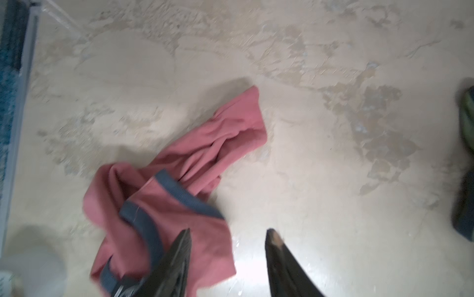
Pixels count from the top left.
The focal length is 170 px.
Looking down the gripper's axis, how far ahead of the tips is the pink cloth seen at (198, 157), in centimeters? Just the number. 13.6
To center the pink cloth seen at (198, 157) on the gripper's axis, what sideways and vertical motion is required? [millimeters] 39 left, 30 down
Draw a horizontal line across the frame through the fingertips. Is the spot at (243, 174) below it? no
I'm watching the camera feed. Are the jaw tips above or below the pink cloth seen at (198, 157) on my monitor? below
